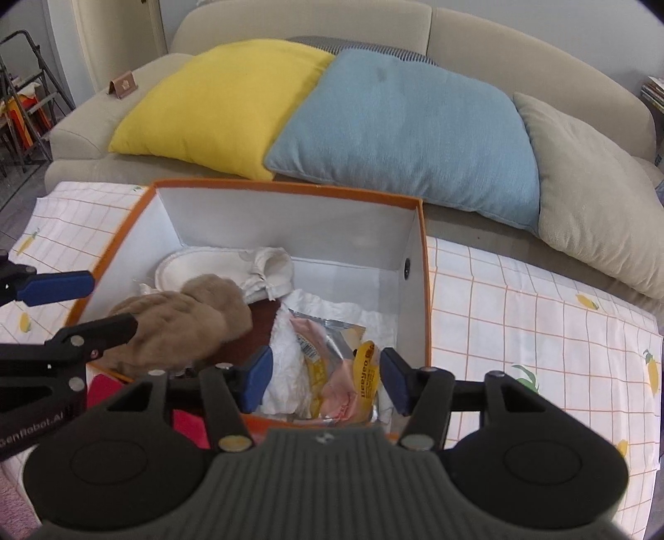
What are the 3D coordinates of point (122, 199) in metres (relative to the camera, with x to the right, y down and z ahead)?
(-0.366, -0.145, 0.455)

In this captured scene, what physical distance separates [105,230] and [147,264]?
19.7 centimetres

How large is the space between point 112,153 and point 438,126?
2.358 ft

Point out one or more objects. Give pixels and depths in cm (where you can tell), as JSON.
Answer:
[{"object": "orange-rimmed white box", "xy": [286, 189], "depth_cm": 29.6}, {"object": "brown plush toy", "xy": [179, 328], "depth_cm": 20.8}, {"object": "foil snack packet", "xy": [345, 374]}]

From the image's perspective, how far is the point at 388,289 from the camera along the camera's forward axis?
35.7 cm

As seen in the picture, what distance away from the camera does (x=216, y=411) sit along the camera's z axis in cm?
6.9

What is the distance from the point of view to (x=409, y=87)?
44.4cm

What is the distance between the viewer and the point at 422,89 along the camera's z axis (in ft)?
1.45

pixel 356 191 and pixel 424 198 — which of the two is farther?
pixel 424 198

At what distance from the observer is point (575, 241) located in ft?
1.11

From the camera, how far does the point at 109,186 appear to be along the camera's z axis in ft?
1.60

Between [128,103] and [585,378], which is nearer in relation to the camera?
[585,378]

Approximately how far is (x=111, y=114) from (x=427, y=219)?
855mm

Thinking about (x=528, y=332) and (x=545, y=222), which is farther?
(x=545, y=222)

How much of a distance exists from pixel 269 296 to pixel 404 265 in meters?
0.15

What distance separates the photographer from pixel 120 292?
0.900ft

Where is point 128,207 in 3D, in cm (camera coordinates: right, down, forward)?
(-33.5, -12.3, 44.0)

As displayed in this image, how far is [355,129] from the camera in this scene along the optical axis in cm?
40.0
